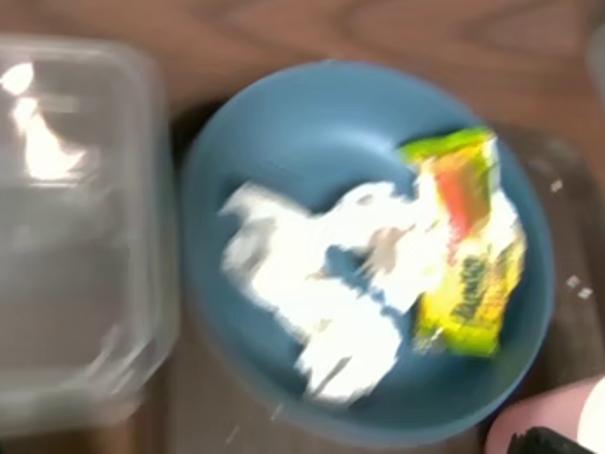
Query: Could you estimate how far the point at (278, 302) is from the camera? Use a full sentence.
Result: Along the camera's viewing axis, the point at (278, 302) is 29.1 centimetres out.
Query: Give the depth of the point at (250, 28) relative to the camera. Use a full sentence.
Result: From where the picture was taken, the point at (250, 28) is about 37.6 centimetres away.
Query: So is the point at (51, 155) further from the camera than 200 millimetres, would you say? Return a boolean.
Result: true
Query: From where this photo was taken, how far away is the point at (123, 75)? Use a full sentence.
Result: The distance from the camera to the point at (123, 75) is 21.6 centimetres.
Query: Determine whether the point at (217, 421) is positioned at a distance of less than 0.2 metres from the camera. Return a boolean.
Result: false
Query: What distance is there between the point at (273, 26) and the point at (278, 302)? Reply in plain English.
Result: Straight-line distance, the point at (273, 26) to the point at (278, 302): 19.5 centimetres.
